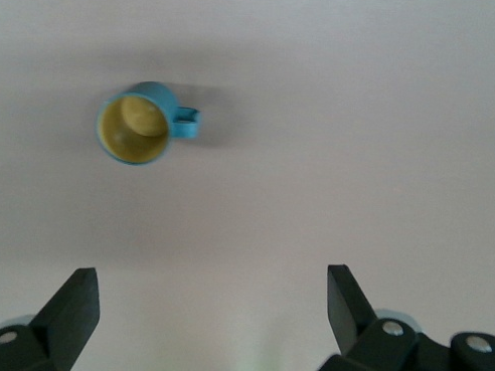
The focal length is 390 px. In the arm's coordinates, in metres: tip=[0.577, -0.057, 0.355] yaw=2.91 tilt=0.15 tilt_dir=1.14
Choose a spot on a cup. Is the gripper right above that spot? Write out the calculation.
Cup: pixel (139, 120)
Going straight down, the gripper lands at: (235, 105)
Error right in the image ≈ -0.121 m
Error up in the image ≈ -0.014 m
Image right, in the arm's axes = (cos(yaw), sin(yaw)) = (cos(2.91), sin(2.91)) = (-0.973, 0.230)
Image up, in the arm's axes = (-sin(yaw), cos(yaw)) = (-0.230, -0.973)
Move = error right × image right + error up × image up = -0.121 × (-0.973, 0.230) + (-0.014) × (-0.230, -0.973) = (0.121, -0.014) m
New position = tip + move = (0.577, -0.057) + (0.121, -0.014) = (0.698, -0.071) m
Length of the move = √(0.121² + (-0.014)²) = 0.122 m
Lined up (within 0.02 m)? 0.122 ≥ 0.02, so no
